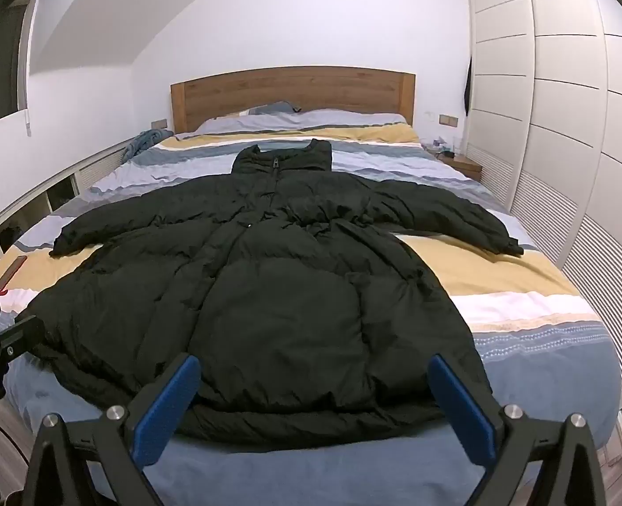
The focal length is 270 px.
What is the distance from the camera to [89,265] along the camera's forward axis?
0.361 meters

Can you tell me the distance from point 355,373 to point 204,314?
14.8 centimetres

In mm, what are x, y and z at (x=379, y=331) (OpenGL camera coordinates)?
(61, -70, -231)

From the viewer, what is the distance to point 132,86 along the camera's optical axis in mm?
1643

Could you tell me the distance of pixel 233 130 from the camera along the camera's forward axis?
5.217 ft

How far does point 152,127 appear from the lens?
74.09 inches

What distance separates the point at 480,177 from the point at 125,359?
2051 mm

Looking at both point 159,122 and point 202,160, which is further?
point 159,122

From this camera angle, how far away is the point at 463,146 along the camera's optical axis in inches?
70.84

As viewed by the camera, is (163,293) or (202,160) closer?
(163,293)

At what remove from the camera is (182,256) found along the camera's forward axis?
1.073 feet

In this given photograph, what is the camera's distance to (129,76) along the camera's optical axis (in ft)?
5.155

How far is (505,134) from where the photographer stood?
4.122 feet

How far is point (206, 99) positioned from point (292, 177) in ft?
5.413

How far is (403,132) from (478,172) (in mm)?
646

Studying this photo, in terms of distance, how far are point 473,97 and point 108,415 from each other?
7.658ft

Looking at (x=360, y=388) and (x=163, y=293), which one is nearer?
(x=360, y=388)

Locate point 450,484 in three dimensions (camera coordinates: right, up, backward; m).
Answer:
(0.112, -0.180, -0.134)

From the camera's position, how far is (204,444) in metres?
0.183

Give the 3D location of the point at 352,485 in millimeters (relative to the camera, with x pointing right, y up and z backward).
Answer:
(32, -175, -148)

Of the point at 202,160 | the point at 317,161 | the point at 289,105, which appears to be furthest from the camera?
the point at 289,105

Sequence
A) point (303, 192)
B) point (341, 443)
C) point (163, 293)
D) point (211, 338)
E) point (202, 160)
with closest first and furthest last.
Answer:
point (341, 443) → point (211, 338) → point (163, 293) → point (303, 192) → point (202, 160)

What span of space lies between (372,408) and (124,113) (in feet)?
8.381
